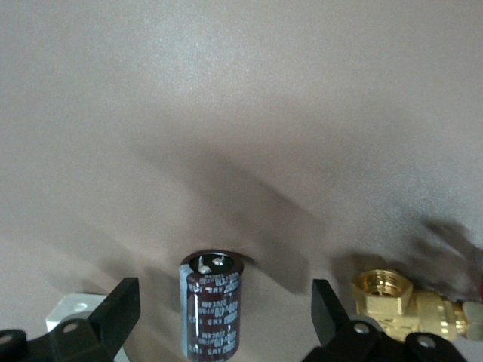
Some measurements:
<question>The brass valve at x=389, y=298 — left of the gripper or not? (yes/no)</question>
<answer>No</answer>
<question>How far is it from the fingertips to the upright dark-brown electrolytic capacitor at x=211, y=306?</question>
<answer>3.5 cm</answer>
